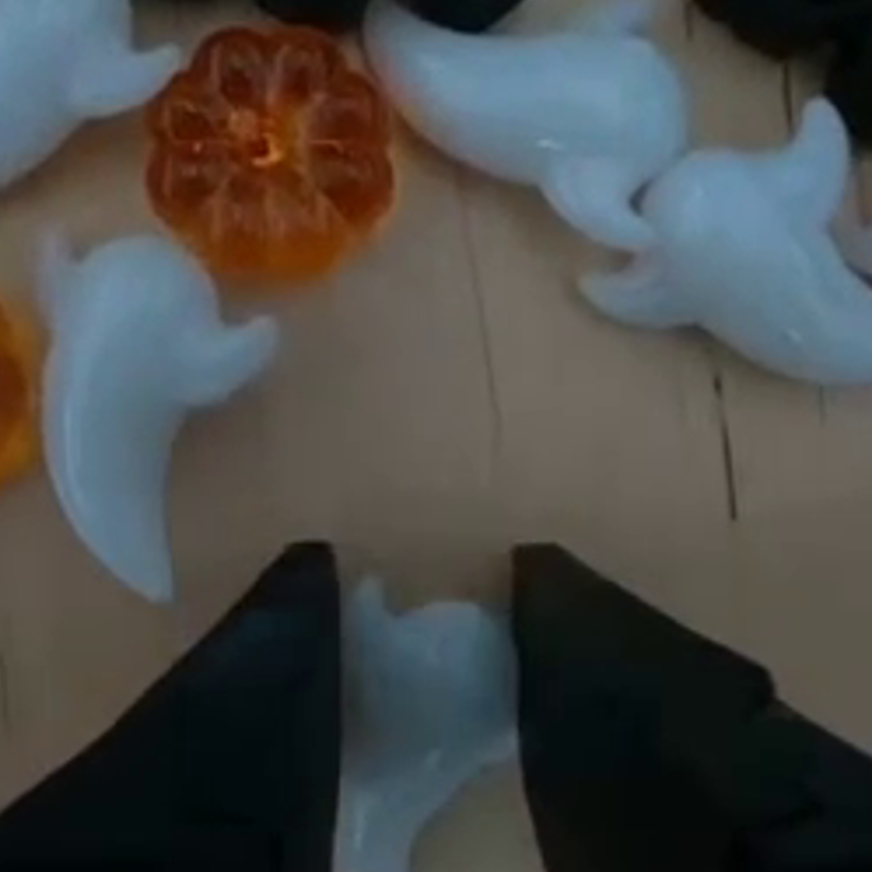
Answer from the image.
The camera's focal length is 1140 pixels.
The breadth of the orange faceted pumpkin at 274,124 is about 2.2 cm.
The estimated depth of the orange faceted pumpkin at 274,124 from the camera is 10.3 cm.
